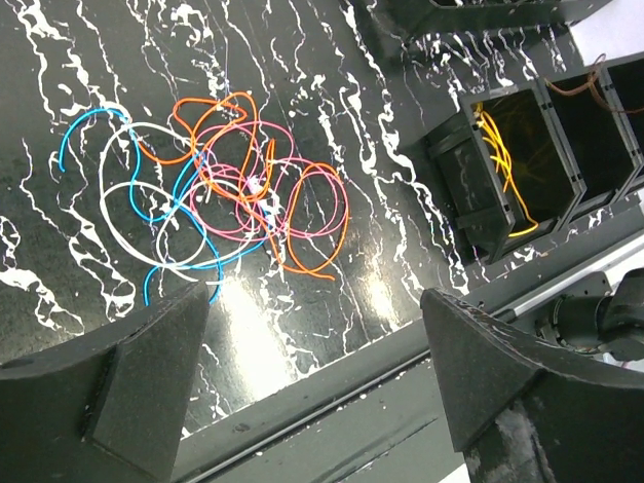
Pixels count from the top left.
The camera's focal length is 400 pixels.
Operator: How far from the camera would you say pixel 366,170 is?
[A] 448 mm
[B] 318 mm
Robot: A
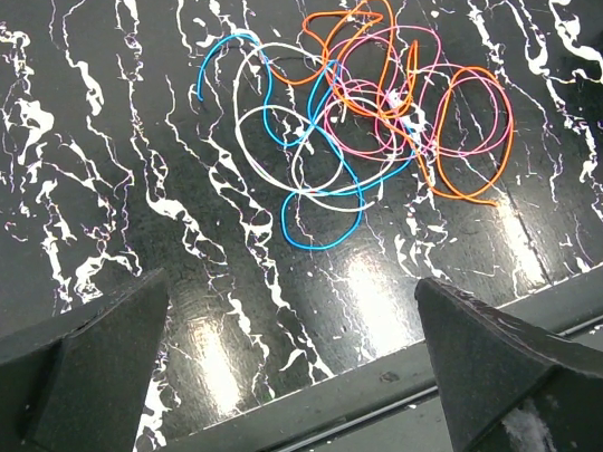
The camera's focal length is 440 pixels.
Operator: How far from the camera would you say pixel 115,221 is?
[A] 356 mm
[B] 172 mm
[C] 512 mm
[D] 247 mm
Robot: A
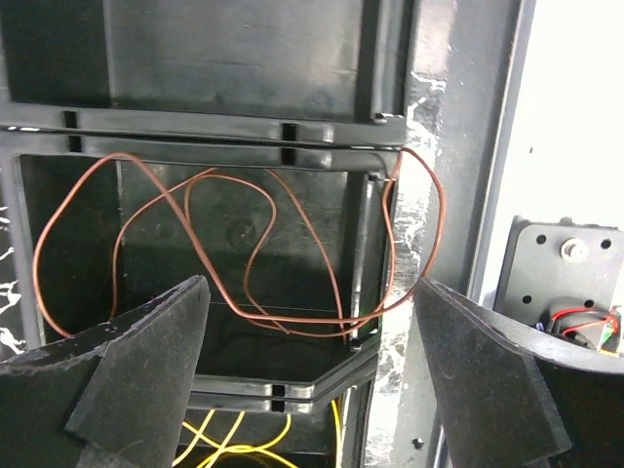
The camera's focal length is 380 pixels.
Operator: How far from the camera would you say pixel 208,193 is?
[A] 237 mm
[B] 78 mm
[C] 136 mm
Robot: A
